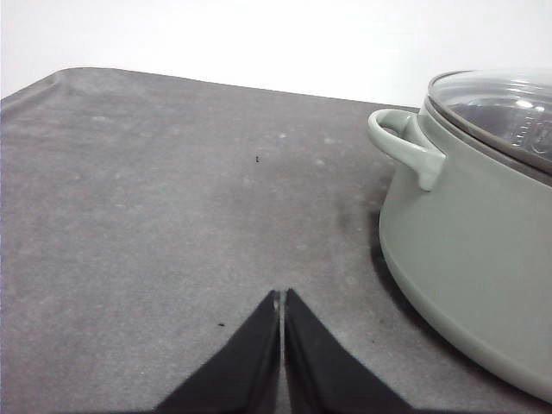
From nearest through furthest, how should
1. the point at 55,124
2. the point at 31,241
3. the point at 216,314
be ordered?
the point at 216,314, the point at 31,241, the point at 55,124

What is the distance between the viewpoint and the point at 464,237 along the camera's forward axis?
0.719 feet

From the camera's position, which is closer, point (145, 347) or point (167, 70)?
point (145, 347)

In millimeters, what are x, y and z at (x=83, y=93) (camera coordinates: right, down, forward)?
(-306, -169, 591)

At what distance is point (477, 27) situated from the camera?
67.6cm

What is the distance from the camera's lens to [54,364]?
0.734 ft

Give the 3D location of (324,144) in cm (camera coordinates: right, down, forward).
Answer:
(5.2, -8.6, 54.0)

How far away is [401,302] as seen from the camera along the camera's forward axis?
0.301 meters

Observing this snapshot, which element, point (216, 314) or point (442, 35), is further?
point (442, 35)

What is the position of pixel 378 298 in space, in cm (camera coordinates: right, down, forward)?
(7.0, 7.1, 30.0)

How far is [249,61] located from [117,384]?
0.598 m

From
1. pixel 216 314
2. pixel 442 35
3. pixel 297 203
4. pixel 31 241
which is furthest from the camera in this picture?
pixel 442 35

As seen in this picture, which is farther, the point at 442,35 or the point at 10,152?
the point at 442,35

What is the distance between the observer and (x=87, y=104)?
553 mm

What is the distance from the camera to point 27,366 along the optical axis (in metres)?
0.220

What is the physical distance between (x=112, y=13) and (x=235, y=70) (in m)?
0.216

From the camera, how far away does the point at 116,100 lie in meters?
0.586

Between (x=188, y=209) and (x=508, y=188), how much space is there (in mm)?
268

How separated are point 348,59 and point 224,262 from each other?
0.518 metres

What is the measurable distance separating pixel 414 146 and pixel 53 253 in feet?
0.888

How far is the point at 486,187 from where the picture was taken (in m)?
0.204

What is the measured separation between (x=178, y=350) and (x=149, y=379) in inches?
0.94

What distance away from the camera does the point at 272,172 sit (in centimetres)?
45.3
